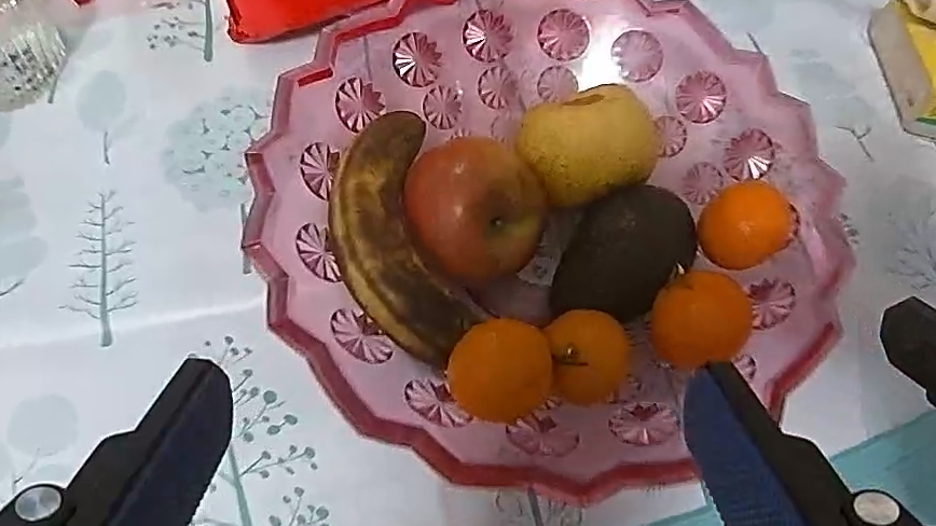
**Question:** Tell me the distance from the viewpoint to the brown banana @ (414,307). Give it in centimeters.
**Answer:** Around 26.2cm.

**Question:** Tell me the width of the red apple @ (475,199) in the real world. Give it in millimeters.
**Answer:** Around 59mm.

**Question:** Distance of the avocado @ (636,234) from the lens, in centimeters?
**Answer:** Around 28.4cm.

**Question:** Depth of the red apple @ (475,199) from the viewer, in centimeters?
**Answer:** Around 28.2cm.

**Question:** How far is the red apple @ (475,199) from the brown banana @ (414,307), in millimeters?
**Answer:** Around 53mm.

